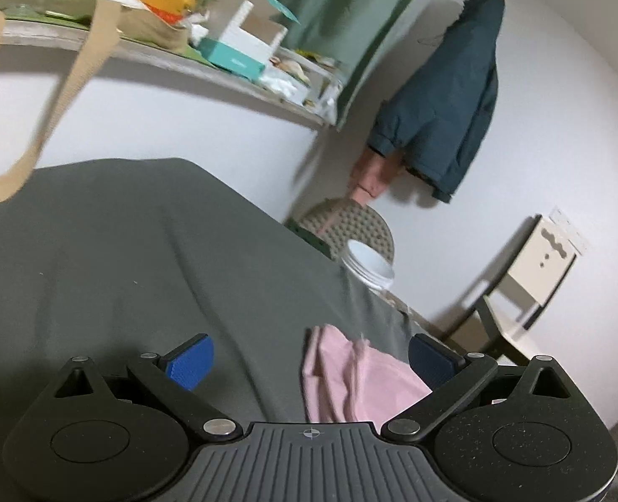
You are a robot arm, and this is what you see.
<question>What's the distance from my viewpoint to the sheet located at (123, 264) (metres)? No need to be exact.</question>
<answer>It's roughly 0.22 m from the lens.</answer>
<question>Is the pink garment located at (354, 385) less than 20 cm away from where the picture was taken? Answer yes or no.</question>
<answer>no</answer>
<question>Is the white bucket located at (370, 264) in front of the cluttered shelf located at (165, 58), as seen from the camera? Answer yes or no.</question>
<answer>no</answer>
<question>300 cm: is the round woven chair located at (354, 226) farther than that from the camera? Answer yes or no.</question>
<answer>no</answer>
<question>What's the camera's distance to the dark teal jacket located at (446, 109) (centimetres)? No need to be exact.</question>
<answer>Depth: 90 cm.</answer>
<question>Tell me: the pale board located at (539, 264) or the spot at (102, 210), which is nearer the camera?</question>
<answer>The nearer one is the spot at (102, 210).</answer>
